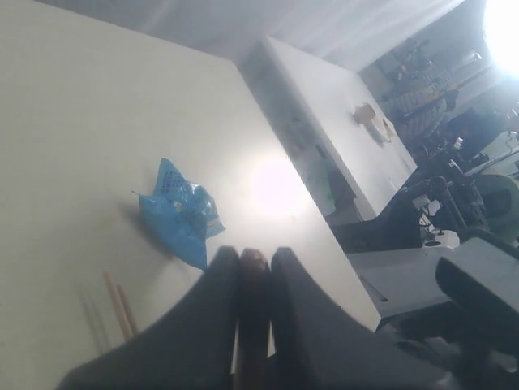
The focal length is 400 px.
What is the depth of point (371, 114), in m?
1.653
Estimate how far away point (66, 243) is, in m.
0.394
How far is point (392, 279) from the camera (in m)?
1.730
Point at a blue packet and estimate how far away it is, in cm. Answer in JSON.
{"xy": [179, 211], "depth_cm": 44.9}
